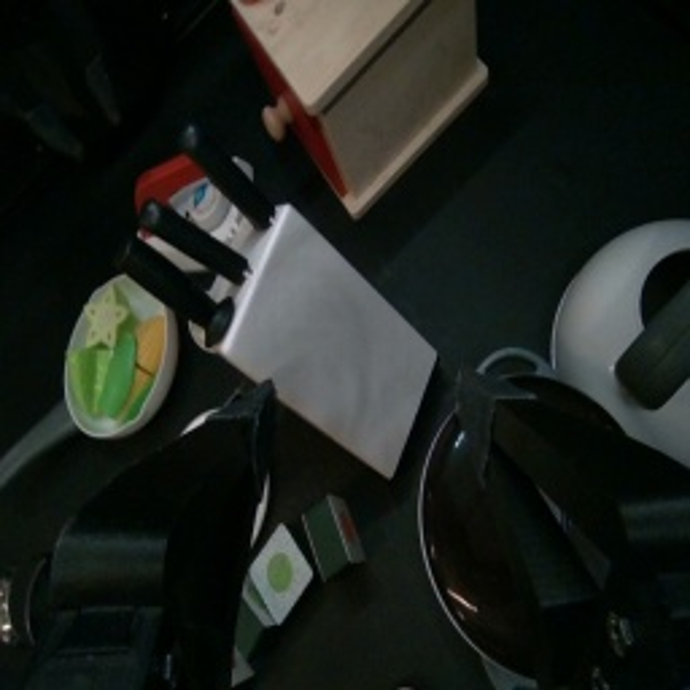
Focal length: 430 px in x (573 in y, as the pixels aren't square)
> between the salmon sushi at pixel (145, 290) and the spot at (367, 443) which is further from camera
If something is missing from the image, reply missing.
missing
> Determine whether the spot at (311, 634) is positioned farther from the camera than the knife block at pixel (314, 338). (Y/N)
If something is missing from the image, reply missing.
Y
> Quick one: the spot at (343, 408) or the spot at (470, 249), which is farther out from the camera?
the spot at (470, 249)
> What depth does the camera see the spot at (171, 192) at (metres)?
around 0.403 metres
